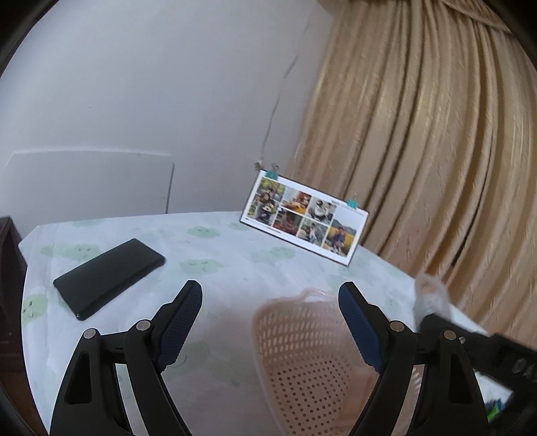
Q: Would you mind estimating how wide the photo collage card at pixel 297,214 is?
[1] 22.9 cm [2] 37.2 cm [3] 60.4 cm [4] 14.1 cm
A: [4]
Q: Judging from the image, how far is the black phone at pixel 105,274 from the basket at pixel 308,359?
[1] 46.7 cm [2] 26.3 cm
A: [2]
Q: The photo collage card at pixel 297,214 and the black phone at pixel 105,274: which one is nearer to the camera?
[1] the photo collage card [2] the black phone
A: [2]
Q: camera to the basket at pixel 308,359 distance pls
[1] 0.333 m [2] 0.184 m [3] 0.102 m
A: [2]
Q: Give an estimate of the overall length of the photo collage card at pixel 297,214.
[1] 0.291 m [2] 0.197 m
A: [1]
